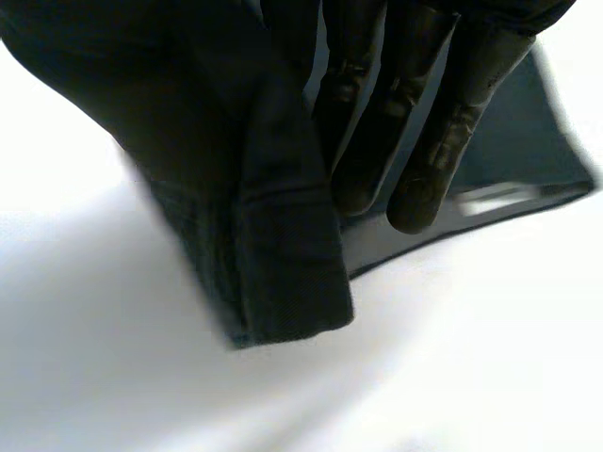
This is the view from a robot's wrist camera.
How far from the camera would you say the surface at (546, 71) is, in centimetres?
32.5cm

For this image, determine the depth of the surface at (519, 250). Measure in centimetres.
25.6cm

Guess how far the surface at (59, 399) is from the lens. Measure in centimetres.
17.9cm

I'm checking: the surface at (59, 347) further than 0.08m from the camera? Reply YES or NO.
YES

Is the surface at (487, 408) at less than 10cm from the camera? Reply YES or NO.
NO

